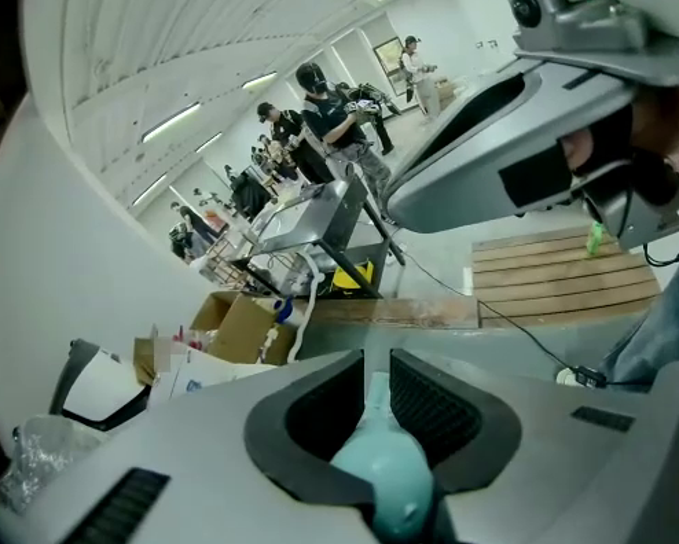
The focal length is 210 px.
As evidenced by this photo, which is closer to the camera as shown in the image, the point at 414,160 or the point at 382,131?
the point at 414,160

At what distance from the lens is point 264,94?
4979 mm

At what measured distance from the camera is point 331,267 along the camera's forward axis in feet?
5.398

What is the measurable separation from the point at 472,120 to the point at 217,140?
873.2cm

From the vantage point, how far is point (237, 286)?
10.117 ft

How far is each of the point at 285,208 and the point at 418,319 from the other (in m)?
1.218

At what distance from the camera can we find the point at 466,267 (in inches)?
52.51

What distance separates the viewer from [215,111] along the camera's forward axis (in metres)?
4.355

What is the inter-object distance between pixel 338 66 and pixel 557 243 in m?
6.692

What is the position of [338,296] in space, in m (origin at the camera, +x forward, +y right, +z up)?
(1.451, -0.007, -0.167)

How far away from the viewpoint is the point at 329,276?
158.8cm

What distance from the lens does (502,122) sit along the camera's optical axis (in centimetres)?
5.1

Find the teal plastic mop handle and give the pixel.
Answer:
[386,485]

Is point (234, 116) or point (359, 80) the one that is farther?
point (234, 116)

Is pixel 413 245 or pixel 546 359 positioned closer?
pixel 546 359

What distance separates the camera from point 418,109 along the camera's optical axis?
418.1 centimetres

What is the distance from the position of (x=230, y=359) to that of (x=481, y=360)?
4.426 ft

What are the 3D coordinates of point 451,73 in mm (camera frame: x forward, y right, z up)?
(2997, 2316, 4447)
